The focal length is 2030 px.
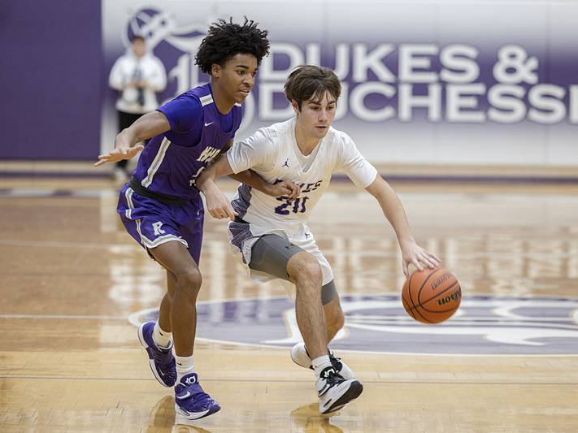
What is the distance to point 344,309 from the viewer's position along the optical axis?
570 inches

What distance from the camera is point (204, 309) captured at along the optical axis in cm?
1422

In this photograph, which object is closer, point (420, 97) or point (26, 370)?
point (26, 370)

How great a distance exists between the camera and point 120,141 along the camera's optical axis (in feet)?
28.9

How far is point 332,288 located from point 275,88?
23176 millimetres

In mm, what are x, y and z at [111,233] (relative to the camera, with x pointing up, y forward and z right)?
(-183, 21766, -1904)

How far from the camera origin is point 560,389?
33.3ft

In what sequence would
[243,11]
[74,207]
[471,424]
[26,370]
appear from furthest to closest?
[243,11] → [74,207] → [26,370] → [471,424]

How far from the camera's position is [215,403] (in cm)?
914

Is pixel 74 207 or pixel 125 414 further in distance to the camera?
pixel 74 207

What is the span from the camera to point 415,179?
3387 cm

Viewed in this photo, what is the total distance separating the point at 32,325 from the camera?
1299cm

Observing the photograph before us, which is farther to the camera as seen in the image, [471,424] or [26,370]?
[26,370]

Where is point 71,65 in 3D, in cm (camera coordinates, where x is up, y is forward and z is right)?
(250, 3349, -359)

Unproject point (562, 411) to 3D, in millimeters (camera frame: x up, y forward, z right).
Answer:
(-901, 9355, 1265)

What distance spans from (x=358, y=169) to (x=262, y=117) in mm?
23548

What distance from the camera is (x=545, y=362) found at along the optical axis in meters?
11.3

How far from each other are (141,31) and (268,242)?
23.7 meters

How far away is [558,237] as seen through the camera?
2214 cm

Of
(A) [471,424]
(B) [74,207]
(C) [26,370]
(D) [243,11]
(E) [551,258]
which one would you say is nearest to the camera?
(A) [471,424]

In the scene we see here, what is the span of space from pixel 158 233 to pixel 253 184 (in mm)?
675

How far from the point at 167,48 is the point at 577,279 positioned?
17.4 m

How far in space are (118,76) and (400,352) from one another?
69.4 feet
